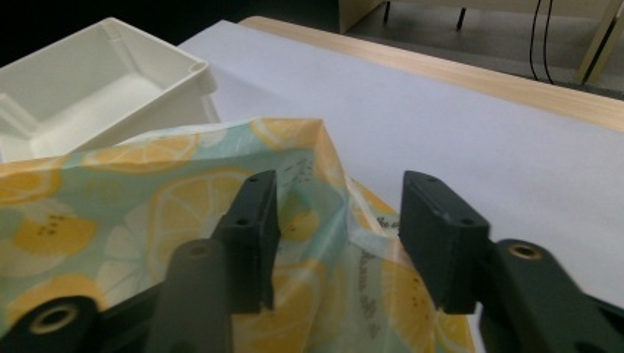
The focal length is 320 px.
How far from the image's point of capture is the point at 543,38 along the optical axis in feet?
4.12

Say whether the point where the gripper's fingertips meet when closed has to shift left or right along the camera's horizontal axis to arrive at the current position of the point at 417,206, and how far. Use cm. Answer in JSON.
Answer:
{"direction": "right", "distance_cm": 2.1}

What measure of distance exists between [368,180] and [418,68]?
0.19m

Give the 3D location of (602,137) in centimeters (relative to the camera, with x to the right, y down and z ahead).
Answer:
(22.0, -3.0, 23.9)

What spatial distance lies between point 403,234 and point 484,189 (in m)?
0.17

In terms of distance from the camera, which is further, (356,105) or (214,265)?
(356,105)

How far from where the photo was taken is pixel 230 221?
7.5 cm

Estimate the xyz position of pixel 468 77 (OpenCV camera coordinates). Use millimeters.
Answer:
(172, -109, 346)

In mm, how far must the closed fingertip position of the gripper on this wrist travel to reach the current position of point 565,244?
176

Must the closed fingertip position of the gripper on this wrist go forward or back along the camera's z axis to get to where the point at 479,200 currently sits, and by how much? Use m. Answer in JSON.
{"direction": "forward", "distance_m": 0.117}

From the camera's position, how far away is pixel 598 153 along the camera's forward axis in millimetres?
232

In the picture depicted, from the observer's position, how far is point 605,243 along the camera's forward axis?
0.19 metres

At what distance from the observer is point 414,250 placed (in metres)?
0.09

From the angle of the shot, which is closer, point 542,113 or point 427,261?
point 427,261

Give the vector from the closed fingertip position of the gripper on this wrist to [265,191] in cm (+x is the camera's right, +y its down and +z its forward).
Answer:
(-2.2, -0.4, -2.3)

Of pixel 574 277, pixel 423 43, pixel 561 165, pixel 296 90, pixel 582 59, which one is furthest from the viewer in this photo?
pixel 423 43

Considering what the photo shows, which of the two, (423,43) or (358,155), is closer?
(358,155)

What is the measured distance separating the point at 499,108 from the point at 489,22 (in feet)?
5.23

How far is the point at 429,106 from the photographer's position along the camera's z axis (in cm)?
30.4

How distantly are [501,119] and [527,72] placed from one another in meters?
1.26

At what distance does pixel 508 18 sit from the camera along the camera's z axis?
1523mm

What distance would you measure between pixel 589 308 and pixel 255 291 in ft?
0.21

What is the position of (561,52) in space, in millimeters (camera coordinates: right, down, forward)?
(987, -493, 1247)

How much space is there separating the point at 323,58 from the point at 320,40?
83 millimetres

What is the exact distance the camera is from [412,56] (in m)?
0.39

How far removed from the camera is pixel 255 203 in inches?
3.25

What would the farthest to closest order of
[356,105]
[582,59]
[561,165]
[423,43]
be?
[423,43], [582,59], [356,105], [561,165]
